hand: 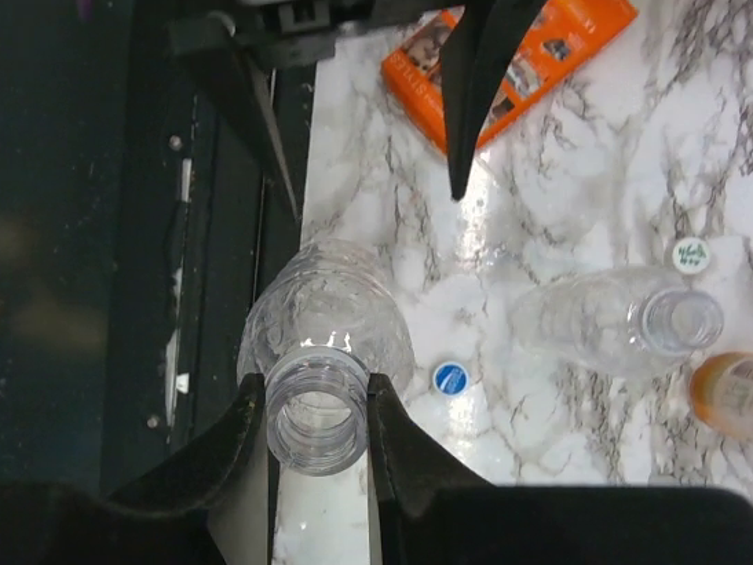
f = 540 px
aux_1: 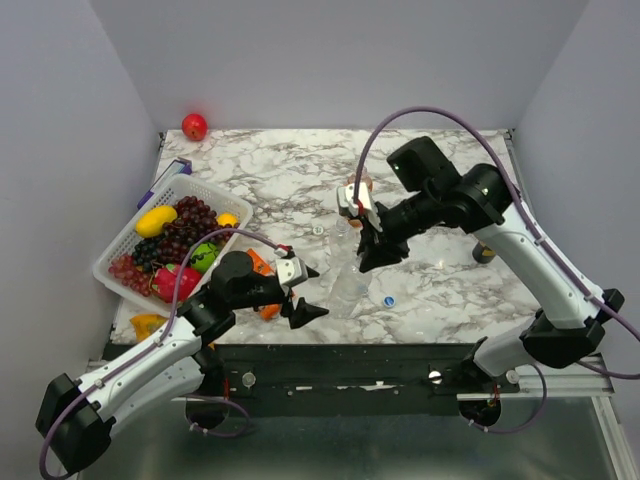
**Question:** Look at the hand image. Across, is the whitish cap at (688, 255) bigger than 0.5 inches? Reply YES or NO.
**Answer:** YES.

